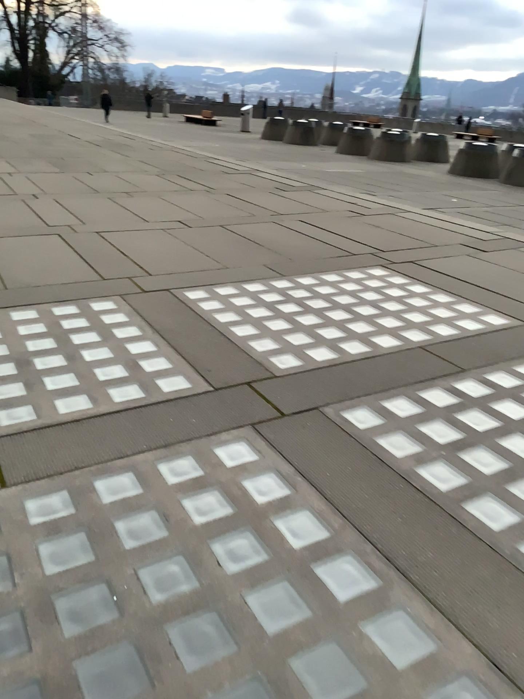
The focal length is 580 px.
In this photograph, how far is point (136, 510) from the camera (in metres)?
2.22

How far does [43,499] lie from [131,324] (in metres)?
1.83

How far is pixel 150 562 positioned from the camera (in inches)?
78.2

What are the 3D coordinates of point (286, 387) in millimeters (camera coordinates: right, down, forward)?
(142, 255, 3236)

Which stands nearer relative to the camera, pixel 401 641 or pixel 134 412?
pixel 401 641

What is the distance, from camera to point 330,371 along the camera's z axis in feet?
11.4

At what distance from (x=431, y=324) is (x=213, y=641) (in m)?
3.05

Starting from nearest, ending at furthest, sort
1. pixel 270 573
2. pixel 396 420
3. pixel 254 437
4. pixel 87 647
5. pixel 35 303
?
pixel 87 647, pixel 270 573, pixel 254 437, pixel 396 420, pixel 35 303

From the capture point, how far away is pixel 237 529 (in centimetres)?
216

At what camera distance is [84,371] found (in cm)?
328

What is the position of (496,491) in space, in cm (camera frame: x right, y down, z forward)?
(100, 63, 246)

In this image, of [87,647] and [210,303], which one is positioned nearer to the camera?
[87,647]

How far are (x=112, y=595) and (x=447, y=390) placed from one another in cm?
221

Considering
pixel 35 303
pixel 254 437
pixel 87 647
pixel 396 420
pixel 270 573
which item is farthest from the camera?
pixel 35 303

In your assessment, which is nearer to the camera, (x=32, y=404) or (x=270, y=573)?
(x=270, y=573)

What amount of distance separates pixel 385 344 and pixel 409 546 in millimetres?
1932

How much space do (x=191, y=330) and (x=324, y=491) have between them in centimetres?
183

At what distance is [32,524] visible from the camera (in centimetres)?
213

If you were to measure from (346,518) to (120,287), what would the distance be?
303cm

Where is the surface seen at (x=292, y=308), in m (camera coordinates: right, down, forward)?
(0.24, -0.25, 4.43)

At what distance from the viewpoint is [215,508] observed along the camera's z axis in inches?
89.7

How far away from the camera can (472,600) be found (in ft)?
6.26

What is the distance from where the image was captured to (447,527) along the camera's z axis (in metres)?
2.23
